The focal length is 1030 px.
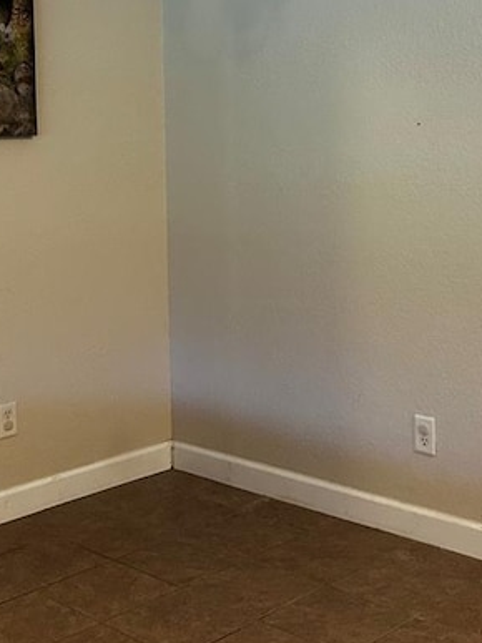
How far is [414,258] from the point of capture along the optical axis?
3.14 metres

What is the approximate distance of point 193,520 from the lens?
348cm

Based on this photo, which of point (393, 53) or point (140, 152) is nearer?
point (393, 53)

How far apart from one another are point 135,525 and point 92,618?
637 mm

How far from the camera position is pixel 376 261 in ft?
10.6

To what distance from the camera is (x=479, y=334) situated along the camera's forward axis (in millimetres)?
3035

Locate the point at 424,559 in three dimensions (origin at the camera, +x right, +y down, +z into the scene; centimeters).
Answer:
(53, 68, 315)

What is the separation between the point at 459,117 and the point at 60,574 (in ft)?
5.73

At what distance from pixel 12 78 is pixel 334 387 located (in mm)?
1447

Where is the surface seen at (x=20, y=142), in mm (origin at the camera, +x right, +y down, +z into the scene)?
(-729, -592, 3353)

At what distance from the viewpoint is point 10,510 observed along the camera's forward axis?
11.4 feet

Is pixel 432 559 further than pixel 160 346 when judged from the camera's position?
No

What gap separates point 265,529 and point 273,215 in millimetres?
1011

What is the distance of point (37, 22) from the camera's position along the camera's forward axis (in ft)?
11.0

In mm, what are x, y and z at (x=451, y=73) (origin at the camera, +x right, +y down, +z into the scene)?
(611, -717, 2963)

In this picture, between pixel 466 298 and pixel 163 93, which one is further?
pixel 163 93

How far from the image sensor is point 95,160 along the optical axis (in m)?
3.60

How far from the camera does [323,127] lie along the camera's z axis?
10.8 ft

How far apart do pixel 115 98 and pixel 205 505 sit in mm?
1447

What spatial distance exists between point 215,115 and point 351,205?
668mm

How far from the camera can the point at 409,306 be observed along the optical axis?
3178 millimetres
